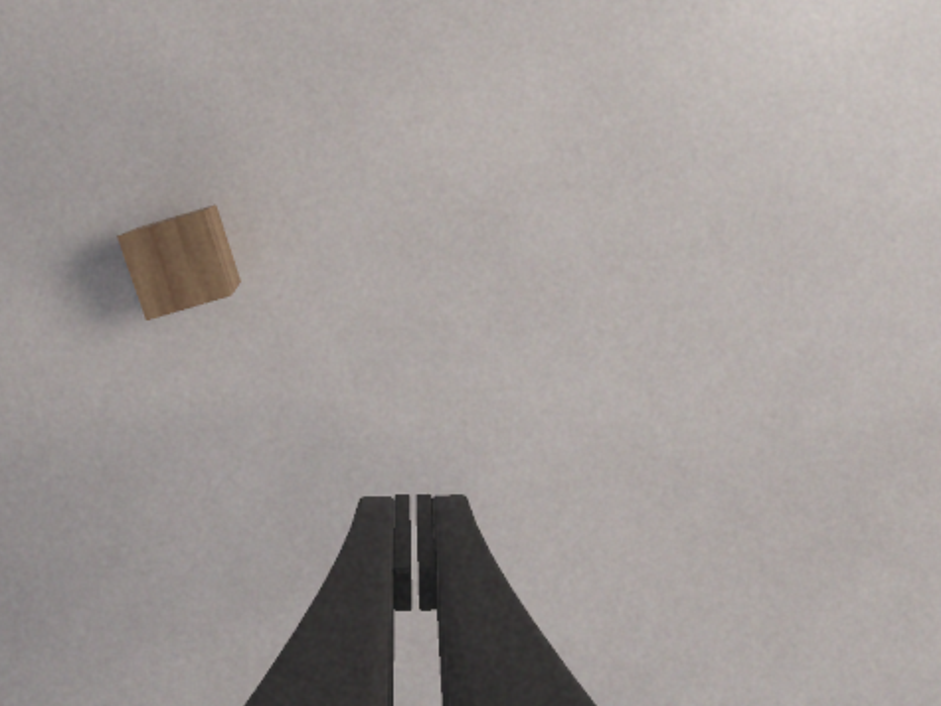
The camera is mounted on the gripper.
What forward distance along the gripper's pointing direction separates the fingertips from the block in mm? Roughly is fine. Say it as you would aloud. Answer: Seventy-one millimetres
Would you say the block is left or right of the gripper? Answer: Left
